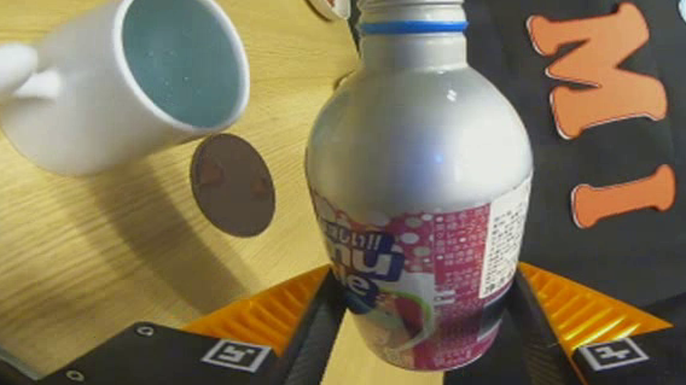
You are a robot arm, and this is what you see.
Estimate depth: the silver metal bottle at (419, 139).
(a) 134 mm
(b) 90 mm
b
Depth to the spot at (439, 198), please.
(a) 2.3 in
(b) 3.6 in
b
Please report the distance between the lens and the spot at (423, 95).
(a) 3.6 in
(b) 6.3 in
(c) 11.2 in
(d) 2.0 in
a
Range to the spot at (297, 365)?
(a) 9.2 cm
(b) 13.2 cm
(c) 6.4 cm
a
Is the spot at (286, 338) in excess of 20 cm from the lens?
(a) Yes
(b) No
b
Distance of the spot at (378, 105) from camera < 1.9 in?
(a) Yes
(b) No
b
